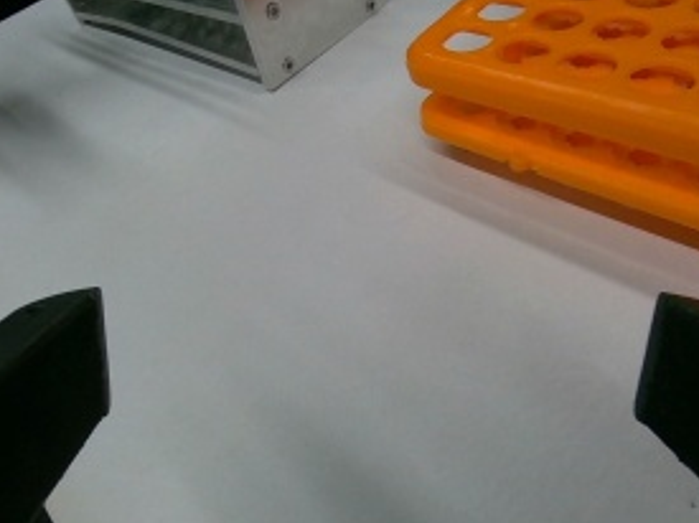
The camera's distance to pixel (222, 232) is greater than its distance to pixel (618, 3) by 4.0 centimetres.
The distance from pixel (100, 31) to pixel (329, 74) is 22.8 centimetres.
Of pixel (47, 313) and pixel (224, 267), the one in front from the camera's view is pixel (47, 313).
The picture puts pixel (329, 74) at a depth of 30.2 centimetres.
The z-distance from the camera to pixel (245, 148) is 27.5 centimetres.
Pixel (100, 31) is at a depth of 41.6 centimetres.
